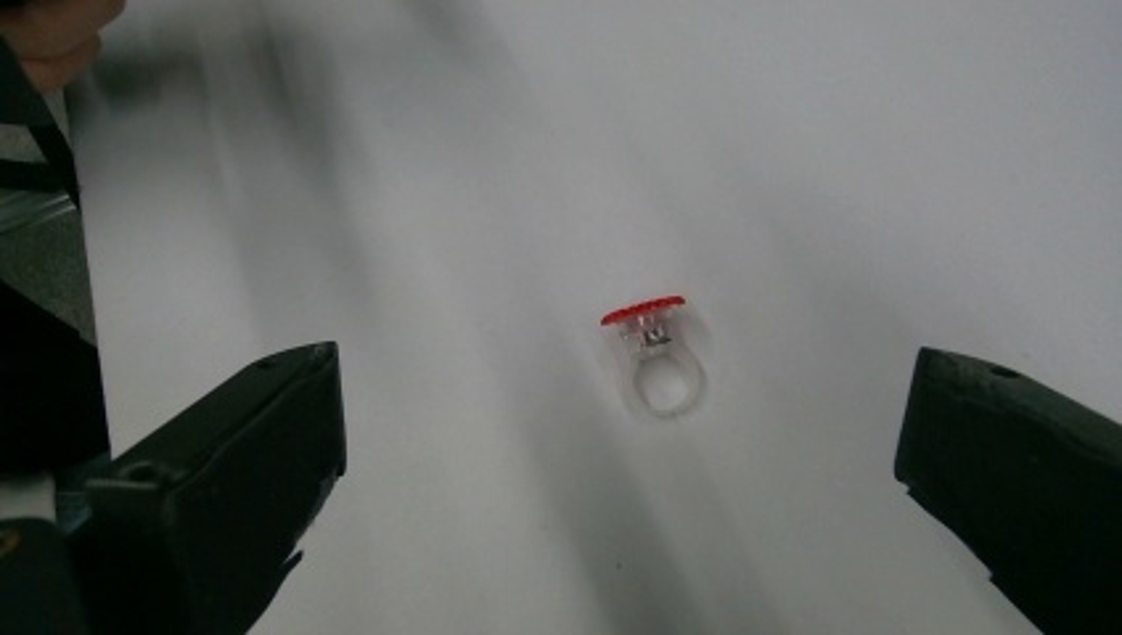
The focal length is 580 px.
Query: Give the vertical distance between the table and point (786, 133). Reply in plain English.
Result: Its height is 0 millimetres.
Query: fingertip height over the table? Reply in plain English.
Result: The drop is 58 millimetres.
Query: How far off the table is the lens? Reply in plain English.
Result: It's 166 millimetres up.
